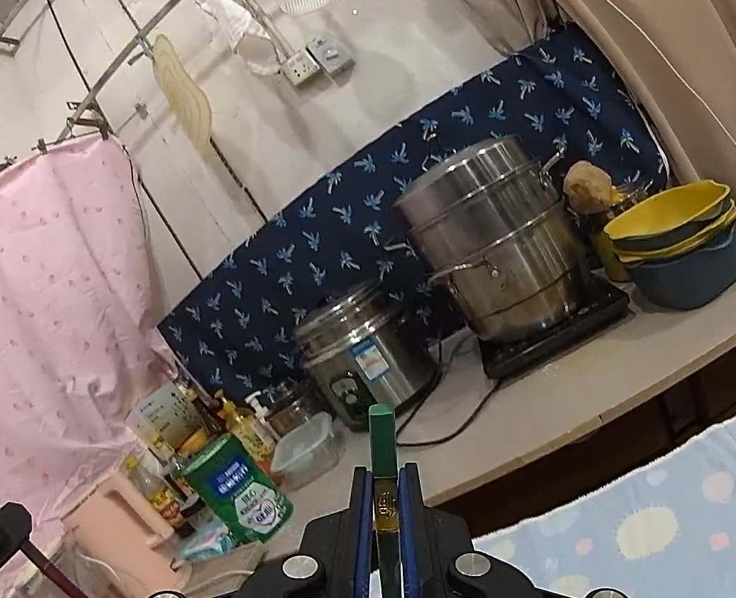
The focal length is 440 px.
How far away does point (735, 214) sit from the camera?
0.481 metres

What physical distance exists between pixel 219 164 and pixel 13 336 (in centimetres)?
75.0

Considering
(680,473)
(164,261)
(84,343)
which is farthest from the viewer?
(164,261)

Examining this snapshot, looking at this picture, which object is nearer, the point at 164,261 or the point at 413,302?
the point at 413,302

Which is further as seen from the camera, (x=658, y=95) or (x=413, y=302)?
(x=413, y=302)

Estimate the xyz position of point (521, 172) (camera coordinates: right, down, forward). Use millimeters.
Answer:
(240, -210, 657)

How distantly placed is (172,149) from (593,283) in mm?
1223

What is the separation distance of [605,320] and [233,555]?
2.453ft

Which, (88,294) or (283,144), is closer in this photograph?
(88,294)

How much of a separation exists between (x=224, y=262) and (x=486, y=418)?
834mm

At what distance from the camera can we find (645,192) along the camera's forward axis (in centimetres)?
72.6

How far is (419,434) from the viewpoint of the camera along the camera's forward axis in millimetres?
730

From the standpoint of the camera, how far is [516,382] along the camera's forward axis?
2.269ft

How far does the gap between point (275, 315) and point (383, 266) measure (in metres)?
0.329

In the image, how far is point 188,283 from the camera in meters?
1.319

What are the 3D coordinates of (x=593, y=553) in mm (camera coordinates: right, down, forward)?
(207, 225, 313)

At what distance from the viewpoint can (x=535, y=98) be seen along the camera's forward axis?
36.38 inches

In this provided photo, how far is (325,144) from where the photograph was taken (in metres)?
1.164

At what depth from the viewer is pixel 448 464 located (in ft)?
1.918

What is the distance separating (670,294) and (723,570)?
0.452 meters

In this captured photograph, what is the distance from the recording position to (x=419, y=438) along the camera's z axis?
2.352 ft

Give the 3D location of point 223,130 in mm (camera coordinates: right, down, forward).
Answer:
(-428, -518, 1204)

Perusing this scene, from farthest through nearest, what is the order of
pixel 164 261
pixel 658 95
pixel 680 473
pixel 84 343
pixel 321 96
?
pixel 164 261
pixel 321 96
pixel 84 343
pixel 658 95
pixel 680 473
